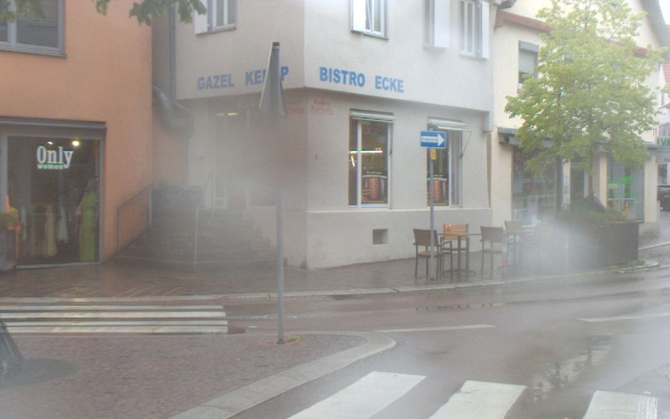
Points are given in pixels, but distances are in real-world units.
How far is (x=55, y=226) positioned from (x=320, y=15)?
752 centimetres

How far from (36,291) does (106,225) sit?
17.0ft

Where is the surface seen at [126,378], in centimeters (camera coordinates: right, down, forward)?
(-169, 131, 847)

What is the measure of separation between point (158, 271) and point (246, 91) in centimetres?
404

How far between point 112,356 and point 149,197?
1287cm

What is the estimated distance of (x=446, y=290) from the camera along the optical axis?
17832 millimetres

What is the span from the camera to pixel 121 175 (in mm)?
22053

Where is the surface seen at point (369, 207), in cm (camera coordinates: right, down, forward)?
(75, -4, 2228)

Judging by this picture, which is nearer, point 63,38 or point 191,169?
point 63,38

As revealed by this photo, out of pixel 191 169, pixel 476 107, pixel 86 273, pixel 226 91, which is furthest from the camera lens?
pixel 476 107

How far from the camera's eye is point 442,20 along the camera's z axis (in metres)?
23.5

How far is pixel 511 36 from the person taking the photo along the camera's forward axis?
90.3 ft

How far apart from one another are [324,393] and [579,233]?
15118 mm

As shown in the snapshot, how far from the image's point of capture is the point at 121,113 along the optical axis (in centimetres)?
2203

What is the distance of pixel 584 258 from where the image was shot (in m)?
22.2

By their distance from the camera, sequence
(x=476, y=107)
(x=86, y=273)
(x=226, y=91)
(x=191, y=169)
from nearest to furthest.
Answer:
1. (x=86, y=273)
2. (x=226, y=91)
3. (x=191, y=169)
4. (x=476, y=107)

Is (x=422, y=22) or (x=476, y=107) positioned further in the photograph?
(x=476, y=107)

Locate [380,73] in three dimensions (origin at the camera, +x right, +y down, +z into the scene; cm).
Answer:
(99, -278, 2210)

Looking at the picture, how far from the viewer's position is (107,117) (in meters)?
21.8

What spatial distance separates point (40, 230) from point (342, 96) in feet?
23.5

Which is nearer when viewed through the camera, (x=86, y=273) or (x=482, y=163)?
(x=86, y=273)

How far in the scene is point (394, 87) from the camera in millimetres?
22483

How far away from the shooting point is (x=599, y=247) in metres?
21.7
